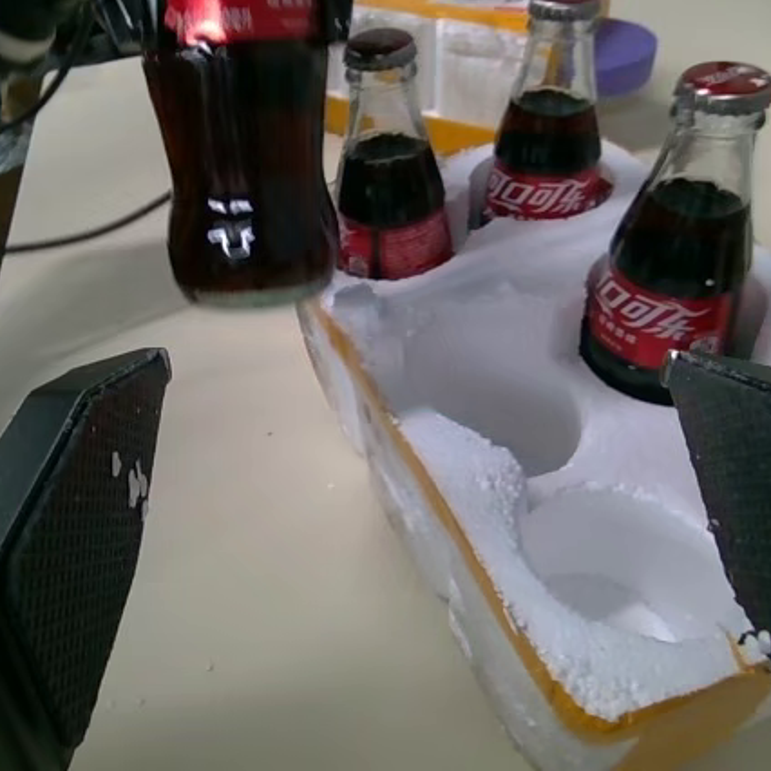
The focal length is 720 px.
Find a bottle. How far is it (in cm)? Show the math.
Location: (665, 290)
Edge pixels: (637, 396), (724, 61)
Size in the image = √((724 − 637)² + (396 − 61)²) = 346 px
Actual size ≈ 11.6 cm
Depth = focal length × actual size ÷ size in the image = 720 × 11.6 ÷ 346 = 24.1 cm
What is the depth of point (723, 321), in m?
0.243
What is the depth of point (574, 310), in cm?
27.6
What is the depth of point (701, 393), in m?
0.094
